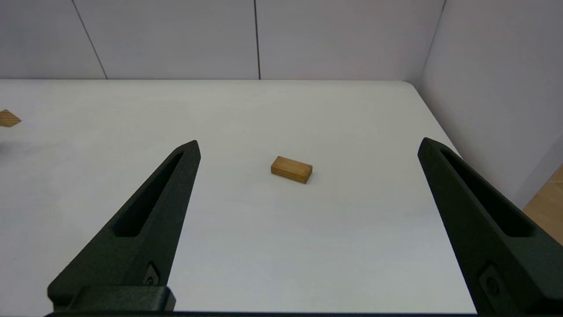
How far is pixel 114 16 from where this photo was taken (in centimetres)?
60.7

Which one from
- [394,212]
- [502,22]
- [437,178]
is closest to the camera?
[437,178]

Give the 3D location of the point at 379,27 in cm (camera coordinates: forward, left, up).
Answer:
(61.3, -21.2, 29.0)

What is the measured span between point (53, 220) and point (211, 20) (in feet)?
1.55

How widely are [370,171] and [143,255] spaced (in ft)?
1.37

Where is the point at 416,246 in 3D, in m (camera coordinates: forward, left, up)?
(0.344, -0.164, -0.105)

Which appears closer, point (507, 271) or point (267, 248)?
point (507, 271)

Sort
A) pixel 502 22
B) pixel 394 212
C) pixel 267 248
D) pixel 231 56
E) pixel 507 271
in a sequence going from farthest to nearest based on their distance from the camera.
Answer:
pixel 231 56, pixel 502 22, pixel 394 212, pixel 267 248, pixel 507 271

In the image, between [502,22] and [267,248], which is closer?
[267,248]

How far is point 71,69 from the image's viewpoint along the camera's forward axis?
696mm

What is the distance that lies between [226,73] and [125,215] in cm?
65.5

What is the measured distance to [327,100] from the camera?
63.3cm

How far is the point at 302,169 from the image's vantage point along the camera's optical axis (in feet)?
1.43

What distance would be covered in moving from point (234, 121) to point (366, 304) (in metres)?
0.40

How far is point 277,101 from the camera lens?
63.5 centimetres

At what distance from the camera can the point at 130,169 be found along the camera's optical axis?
1.526ft

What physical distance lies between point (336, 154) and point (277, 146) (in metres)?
0.10

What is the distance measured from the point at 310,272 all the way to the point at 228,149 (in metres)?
0.27

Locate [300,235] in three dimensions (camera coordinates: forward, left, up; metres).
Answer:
(0.359, -0.023, -0.095)

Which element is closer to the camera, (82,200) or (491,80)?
(82,200)

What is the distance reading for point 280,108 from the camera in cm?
60.8

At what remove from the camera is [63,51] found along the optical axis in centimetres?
66.4

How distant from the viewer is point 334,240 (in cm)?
35.3
